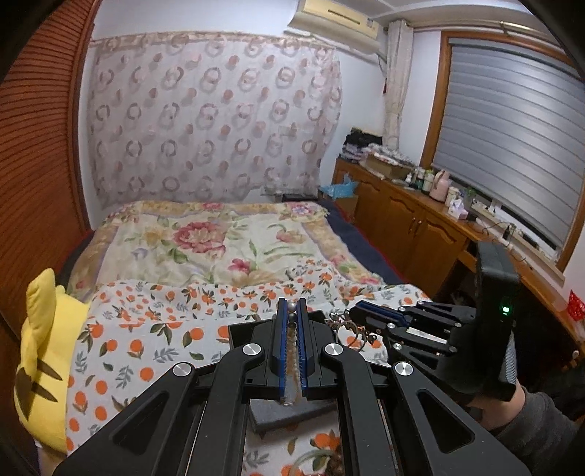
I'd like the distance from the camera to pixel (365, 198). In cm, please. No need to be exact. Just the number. 185
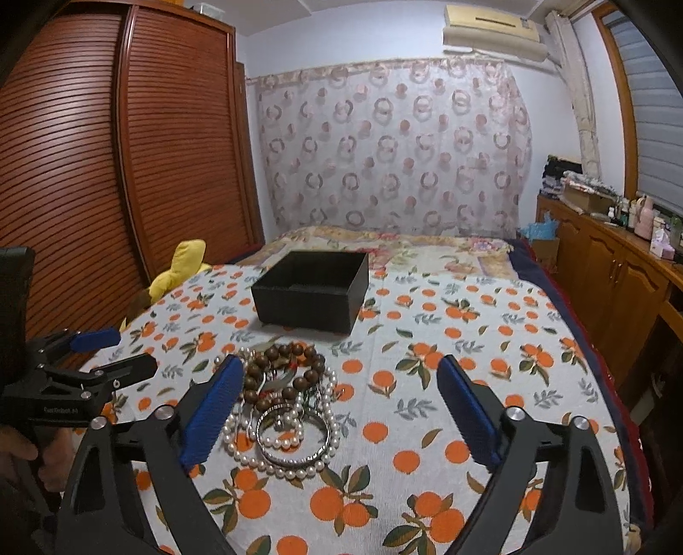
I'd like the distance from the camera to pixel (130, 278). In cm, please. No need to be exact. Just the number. 74
